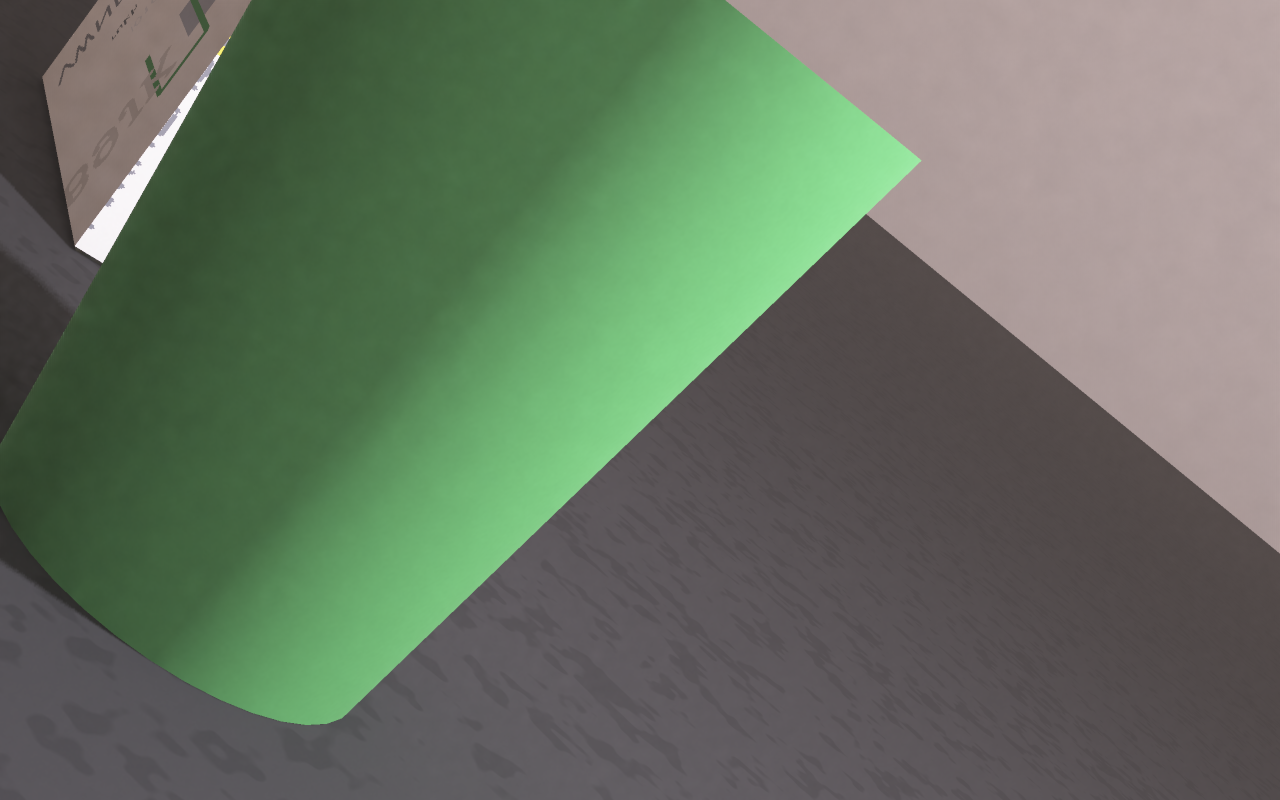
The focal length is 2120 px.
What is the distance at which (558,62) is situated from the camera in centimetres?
22.2

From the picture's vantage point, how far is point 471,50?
22.3 cm

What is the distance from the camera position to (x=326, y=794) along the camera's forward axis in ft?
0.815

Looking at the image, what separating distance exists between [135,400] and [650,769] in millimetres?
125

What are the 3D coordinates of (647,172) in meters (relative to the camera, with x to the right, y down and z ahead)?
(0.001, -0.024, 0.227)

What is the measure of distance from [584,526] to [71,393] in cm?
19.7

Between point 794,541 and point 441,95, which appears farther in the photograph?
point 794,541

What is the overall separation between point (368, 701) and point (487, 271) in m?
0.077

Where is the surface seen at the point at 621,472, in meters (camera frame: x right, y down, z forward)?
(-0.004, 0.017, 0.502)

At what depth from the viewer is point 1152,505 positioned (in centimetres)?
182.3

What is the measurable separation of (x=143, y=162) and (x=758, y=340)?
56.3 centimetres

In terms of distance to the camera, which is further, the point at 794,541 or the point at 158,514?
the point at 794,541

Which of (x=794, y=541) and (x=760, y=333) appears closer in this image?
(x=794, y=541)

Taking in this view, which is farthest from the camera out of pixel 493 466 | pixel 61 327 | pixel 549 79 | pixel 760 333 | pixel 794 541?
pixel 760 333

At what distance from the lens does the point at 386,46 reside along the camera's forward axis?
0.227 metres

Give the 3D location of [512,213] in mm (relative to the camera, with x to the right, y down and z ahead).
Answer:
(-14, -20, 227)

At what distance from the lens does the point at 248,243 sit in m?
0.235

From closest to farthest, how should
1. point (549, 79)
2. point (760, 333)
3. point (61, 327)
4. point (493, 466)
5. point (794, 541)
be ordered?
point (549, 79), point (493, 466), point (61, 327), point (794, 541), point (760, 333)

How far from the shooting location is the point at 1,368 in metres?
0.291

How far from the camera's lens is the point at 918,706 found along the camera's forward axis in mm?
509

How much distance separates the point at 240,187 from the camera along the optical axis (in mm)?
236

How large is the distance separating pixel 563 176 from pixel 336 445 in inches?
1.58
